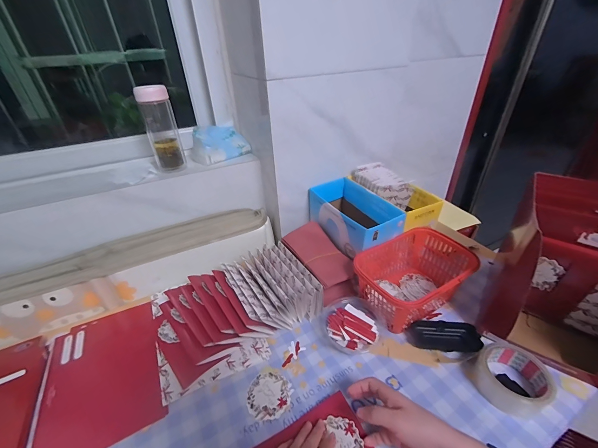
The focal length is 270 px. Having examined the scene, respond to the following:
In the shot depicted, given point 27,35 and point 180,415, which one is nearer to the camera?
point 180,415

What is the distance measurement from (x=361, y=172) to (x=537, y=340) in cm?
48.3

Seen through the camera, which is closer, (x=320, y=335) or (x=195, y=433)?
(x=195, y=433)

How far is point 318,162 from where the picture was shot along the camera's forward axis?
68.7 cm

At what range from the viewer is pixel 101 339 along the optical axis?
0.553 meters

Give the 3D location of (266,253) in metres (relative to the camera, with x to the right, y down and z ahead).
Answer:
(-0.073, 0.067, 0.619)

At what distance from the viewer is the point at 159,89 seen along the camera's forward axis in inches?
22.75

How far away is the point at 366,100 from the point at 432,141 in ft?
1.521

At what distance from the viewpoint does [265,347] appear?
50.5cm

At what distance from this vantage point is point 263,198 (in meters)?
0.761

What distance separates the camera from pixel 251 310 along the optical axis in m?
0.499

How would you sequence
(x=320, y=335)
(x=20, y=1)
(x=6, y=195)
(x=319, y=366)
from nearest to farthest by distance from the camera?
(x=319, y=366) < (x=320, y=335) < (x=6, y=195) < (x=20, y=1)

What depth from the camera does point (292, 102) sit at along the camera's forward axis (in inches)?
22.89

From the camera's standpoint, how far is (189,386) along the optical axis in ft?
1.476

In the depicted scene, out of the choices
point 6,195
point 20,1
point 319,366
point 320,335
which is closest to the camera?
point 319,366

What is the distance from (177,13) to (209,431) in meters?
0.862

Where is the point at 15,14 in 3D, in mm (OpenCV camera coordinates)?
(-706, -523, 683)

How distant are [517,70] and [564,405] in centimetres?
124.6

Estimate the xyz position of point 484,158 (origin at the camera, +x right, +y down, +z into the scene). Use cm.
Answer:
(90.5, -32.2, 134.1)

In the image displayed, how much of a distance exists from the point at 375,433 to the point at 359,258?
0.931ft

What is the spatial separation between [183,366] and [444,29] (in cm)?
103.4

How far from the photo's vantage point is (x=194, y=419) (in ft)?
1.366

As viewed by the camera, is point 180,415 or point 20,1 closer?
point 180,415
